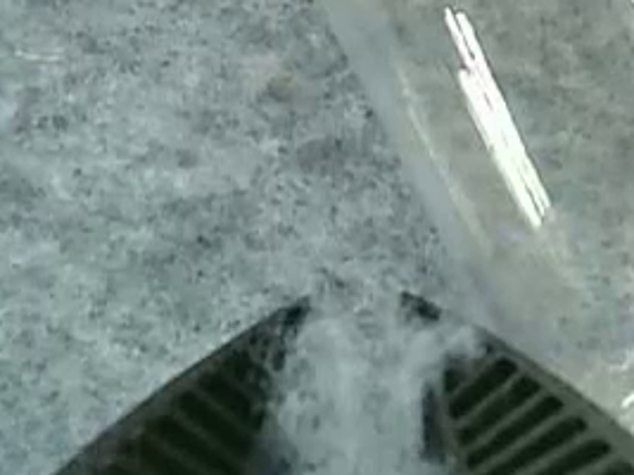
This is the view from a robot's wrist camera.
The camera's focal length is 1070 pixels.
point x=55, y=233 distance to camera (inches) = 5.7
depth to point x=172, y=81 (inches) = 5.6
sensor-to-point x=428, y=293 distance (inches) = 5.4
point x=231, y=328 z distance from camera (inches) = 5.6
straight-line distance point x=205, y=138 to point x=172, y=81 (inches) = 0.4
